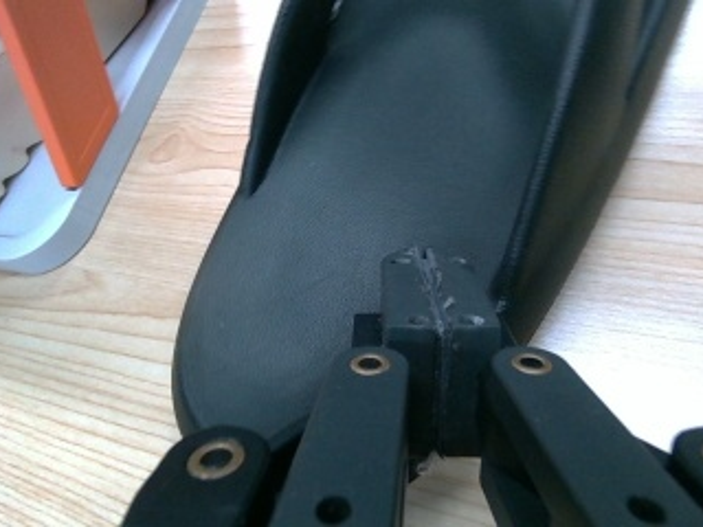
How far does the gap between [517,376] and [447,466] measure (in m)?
0.055

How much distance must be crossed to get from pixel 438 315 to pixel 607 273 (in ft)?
0.234

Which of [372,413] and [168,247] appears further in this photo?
[168,247]

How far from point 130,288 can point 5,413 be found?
56 mm

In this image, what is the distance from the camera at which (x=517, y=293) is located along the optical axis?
0.093m

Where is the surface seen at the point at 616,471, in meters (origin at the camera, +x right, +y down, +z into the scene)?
(0.028, 0.022, 0.049)

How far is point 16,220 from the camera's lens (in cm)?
18.8

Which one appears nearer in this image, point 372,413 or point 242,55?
point 372,413

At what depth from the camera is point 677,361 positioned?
11.2 centimetres

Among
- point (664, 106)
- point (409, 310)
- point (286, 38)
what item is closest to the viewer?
point (409, 310)

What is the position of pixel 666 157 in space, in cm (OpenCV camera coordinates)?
(9.3, -3.1, 13.4)

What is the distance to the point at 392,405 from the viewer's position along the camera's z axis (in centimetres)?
6.2

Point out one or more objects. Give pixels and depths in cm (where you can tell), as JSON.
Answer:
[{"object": "black sandal", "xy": [403, 165]}, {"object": "grey rack", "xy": [84, 207], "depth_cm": 18.6}]

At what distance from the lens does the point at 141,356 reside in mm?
160

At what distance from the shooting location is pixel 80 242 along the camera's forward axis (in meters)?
0.186

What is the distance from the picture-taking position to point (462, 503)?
0.374 feet

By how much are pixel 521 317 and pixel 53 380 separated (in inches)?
6.09

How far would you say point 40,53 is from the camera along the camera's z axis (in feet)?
0.541
